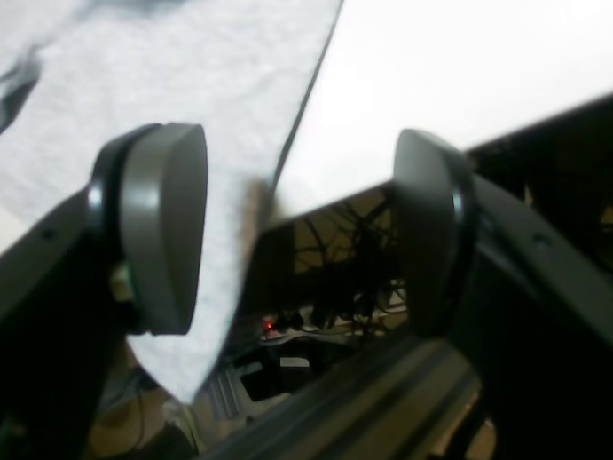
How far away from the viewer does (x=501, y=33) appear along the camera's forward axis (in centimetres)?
10.8

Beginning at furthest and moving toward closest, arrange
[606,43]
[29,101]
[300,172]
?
[29,101], [300,172], [606,43]

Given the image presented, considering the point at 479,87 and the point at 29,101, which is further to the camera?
the point at 29,101

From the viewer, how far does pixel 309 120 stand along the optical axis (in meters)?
0.141

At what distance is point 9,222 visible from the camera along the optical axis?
0.255 m

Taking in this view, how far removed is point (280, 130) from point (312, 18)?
33 millimetres

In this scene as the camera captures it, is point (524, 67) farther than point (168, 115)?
No

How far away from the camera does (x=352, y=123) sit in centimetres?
13.4

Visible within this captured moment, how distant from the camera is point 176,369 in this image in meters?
0.179

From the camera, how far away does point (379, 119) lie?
13.0 centimetres

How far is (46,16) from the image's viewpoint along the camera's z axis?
0.208 meters

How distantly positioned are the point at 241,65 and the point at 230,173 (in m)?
0.035

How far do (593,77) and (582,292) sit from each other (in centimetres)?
5.7

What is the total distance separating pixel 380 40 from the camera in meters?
0.125

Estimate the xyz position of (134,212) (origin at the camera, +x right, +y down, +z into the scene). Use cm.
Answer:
(-3.0, -0.3, 8.4)

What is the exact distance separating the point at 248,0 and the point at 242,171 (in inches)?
2.08

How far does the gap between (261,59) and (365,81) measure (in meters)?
0.037

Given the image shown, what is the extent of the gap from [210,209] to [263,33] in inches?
2.33

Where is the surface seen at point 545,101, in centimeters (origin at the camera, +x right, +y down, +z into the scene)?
(5.2, -2.8, 10.5)

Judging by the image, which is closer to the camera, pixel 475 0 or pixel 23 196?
pixel 475 0

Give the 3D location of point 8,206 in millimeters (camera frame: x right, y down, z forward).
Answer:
(-158, -13, 252)

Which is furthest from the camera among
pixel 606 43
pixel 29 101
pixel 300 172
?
pixel 29 101

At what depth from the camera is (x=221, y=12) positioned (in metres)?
0.152
